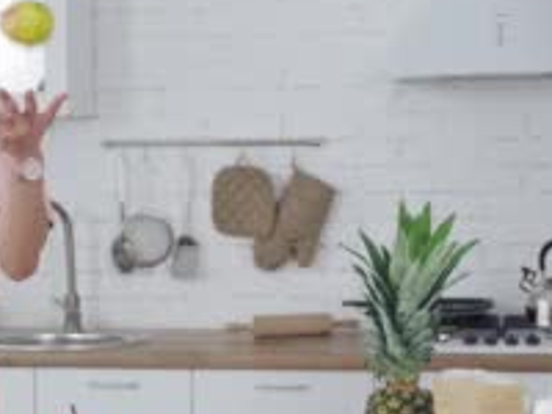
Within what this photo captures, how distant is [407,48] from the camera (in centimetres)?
513

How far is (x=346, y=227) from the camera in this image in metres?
5.41

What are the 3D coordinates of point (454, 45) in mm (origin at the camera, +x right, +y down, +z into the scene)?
(482, -438, 5008)

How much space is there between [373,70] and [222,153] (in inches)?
20.1

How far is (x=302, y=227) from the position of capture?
5346 millimetres

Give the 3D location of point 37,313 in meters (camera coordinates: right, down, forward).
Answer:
(-0.72, 0.32, 5.52)

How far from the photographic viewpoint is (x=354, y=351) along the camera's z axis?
480 centimetres

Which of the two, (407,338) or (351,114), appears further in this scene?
(351,114)

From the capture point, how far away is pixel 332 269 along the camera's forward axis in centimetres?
542

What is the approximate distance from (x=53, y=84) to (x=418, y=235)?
2.56 m

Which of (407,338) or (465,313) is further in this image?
(465,313)

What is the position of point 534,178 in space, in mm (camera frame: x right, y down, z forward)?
(744, -84, 5348)

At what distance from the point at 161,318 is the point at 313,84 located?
831mm

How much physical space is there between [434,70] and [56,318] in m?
1.39

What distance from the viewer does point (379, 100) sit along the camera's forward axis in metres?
5.39

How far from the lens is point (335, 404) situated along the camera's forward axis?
4.77m

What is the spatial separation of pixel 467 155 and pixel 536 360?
35.1 inches

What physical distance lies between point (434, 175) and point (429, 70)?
17.6 inches

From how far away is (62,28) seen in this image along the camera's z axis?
5.08 m

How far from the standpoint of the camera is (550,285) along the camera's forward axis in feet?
16.4

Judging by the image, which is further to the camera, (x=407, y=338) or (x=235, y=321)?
(x=235, y=321)
